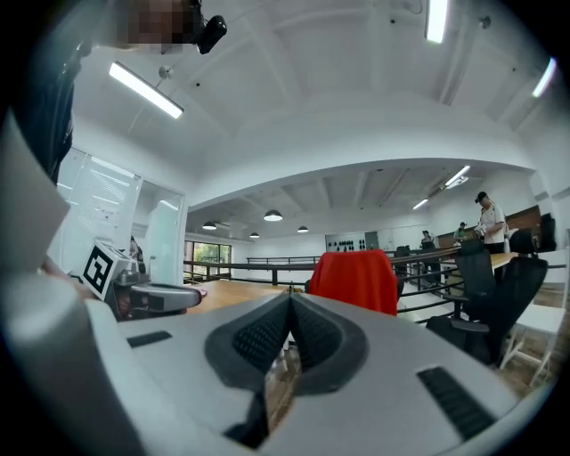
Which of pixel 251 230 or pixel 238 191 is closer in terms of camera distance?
pixel 238 191

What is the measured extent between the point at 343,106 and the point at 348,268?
2737 mm

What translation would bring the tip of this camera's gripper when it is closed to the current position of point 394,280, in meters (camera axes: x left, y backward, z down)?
(-0.449, -0.340, 0.174)

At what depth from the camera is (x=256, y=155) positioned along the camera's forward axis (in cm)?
224.7

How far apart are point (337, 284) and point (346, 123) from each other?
92.61 inches

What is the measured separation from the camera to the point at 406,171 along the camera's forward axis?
133.63 inches

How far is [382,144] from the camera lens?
1.455 m

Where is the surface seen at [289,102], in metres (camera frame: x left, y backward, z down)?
(-0.011, -2.006, -2.347)

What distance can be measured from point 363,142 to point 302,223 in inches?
231.45

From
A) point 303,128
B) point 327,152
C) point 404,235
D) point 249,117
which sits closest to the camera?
point 327,152

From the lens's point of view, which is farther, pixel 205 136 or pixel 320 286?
pixel 205 136

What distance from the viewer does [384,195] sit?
5430mm

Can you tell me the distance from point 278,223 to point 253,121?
5494mm

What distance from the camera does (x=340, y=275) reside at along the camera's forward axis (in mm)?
548

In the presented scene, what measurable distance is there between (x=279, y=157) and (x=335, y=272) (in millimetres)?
2017

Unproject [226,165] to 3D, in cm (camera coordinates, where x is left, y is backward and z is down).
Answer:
(129.6, -252.4, -128.7)

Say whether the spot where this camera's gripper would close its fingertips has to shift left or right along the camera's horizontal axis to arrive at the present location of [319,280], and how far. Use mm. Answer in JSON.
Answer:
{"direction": "right", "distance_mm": 156}

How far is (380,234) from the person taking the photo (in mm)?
5897

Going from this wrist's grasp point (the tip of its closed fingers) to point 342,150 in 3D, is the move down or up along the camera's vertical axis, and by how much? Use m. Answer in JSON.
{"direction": "up", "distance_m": 1.109}

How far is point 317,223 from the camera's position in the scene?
23.334ft

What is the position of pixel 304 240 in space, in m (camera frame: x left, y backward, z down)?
(-0.825, -6.930, 0.762)

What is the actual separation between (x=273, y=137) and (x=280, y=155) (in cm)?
53.3

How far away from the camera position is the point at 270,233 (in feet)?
24.198

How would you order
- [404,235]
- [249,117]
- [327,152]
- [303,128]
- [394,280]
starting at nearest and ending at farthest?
[394,280] → [327,152] → [303,128] → [249,117] → [404,235]

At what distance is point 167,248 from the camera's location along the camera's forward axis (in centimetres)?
221.5

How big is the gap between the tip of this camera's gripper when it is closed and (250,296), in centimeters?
118.5

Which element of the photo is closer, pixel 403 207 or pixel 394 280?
pixel 394 280
